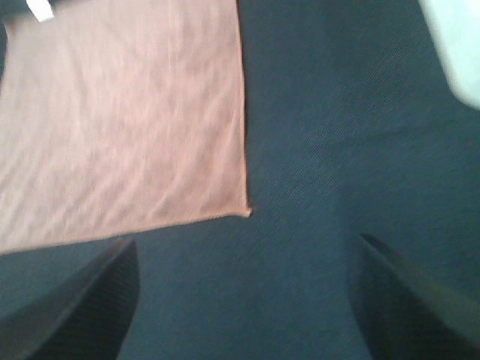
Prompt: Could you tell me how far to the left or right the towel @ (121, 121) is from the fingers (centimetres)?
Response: 12 centimetres to the left

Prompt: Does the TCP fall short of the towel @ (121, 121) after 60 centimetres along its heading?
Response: no

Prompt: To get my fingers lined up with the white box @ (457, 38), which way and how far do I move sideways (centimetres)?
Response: 18 centimetres to the right

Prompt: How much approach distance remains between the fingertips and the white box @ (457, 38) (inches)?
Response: 9 inches

